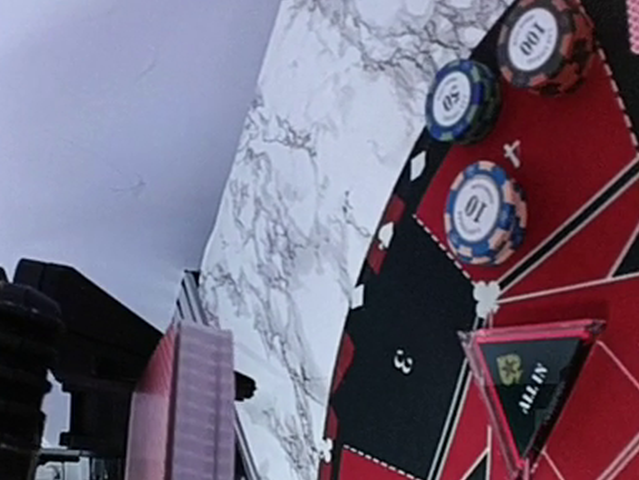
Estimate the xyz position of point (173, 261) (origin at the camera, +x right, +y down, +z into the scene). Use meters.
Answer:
(-0.183, 0.026, 0.704)

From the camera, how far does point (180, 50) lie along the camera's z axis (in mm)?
567

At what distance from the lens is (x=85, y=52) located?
53.4 centimetres

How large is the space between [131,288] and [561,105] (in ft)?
1.99

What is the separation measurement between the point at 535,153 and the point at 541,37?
47 millimetres

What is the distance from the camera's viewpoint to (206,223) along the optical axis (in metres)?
0.69

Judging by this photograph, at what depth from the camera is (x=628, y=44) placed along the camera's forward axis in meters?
0.18

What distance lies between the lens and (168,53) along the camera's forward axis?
56.4 centimetres

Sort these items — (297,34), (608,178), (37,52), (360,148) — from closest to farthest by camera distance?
(608,178) → (360,148) → (297,34) → (37,52)

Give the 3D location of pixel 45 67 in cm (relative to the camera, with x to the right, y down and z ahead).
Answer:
(-27.8, -18.4, 52.8)

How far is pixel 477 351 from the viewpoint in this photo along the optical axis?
22.8cm

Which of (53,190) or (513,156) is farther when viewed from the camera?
(53,190)

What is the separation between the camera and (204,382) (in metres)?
0.13

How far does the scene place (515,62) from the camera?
8.46 inches

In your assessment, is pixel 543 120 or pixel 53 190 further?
pixel 53 190

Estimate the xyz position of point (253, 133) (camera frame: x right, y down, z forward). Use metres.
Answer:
(-0.063, -0.104, 0.549)

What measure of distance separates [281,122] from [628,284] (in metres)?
0.36

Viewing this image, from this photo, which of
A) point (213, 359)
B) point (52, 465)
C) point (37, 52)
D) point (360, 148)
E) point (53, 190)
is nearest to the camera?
point (213, 359)

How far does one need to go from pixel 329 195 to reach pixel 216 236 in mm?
251

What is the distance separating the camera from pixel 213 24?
0.56 m

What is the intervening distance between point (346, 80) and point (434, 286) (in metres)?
0.18

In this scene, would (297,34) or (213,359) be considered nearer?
(213,359)

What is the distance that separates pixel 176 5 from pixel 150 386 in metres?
0.48
